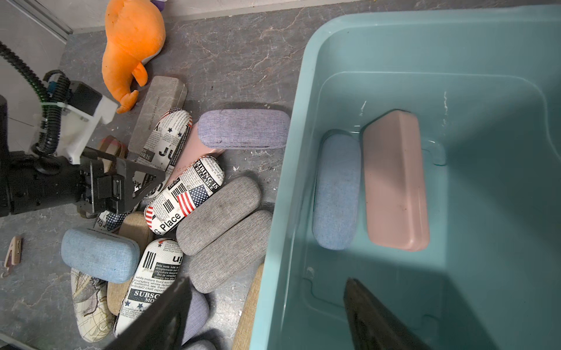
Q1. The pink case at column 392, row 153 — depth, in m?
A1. 0.242m

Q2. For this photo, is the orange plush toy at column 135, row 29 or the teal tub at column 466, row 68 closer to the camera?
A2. the teal tub

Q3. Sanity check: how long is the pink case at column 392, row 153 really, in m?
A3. 0.158m

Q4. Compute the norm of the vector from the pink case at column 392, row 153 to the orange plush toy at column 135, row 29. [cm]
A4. 51.9cm

